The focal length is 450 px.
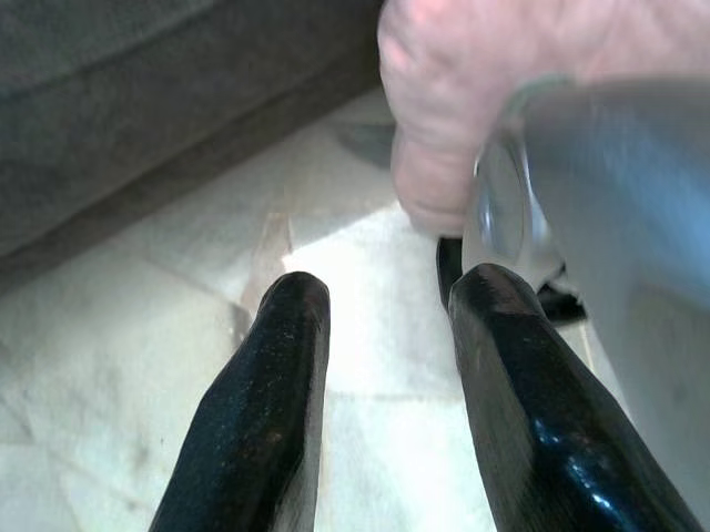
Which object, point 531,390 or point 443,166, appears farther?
point 443,166

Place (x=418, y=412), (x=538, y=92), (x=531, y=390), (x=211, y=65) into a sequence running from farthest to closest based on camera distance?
(x=418, y=412) > (x=211, y=65) > (x=538, y=92) > (x=531, y=390)

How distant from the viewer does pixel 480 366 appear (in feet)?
0.25

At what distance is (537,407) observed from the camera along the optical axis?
0.06 meters

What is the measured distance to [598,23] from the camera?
23.3 centimetres

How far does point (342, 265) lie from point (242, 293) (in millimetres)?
151

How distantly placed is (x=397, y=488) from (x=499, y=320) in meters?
0.56

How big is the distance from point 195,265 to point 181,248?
3.4 centimetres

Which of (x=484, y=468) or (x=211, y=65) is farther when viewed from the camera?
(x=211, y=65)

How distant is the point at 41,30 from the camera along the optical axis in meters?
0.23

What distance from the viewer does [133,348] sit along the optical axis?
0.65 metres

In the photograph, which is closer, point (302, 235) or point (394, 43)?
point (394, 43)

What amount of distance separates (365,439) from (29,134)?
0.47 meters

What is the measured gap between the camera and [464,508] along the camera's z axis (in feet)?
1.77

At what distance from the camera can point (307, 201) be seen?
2.007ft

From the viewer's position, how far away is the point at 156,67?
288 mm

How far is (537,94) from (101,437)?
0.70 meters

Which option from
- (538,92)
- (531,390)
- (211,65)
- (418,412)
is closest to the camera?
(531,390)

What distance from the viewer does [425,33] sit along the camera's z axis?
241 mm

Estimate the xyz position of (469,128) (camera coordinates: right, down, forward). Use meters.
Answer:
(0.071, -0.082, 0.282)

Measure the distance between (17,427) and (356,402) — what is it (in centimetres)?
51.2

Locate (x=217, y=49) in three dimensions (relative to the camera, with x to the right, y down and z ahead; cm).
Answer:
(-9.1, -13.9, 29.8)

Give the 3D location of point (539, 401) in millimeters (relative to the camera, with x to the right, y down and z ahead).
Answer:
(24, 19, 60)
